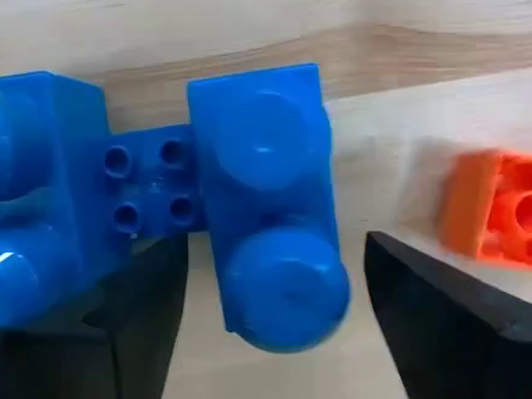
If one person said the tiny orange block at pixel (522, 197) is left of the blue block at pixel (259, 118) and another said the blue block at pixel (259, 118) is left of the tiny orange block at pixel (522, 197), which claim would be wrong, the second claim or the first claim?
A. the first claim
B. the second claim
A. the first claim
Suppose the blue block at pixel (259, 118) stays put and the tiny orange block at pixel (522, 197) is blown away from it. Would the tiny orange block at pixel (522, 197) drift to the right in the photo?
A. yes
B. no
A. yes
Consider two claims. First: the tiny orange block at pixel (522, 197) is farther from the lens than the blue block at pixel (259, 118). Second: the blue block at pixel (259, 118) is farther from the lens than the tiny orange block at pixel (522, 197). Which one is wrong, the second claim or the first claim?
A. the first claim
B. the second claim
B. the second claim
